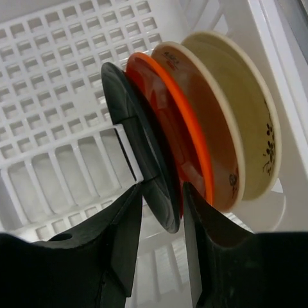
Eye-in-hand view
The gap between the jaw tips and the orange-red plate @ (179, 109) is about 5cm.
